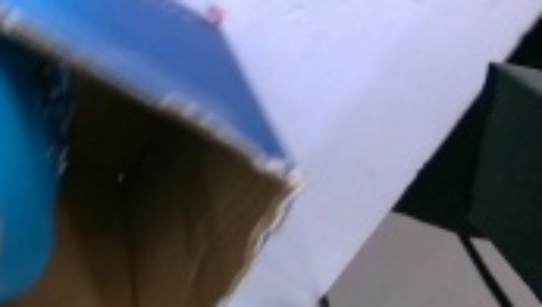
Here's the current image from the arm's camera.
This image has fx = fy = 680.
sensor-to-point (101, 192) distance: 32.0 centimeters
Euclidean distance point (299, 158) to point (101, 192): 10.9 centimeters
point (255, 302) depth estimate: 40.6 centimeters
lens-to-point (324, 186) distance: 38.3 centimeters
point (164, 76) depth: 18.4 centimeters
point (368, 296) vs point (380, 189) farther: point (368, 296)
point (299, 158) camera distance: 37.3 centimeters
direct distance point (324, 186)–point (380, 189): 3.2 centimeters
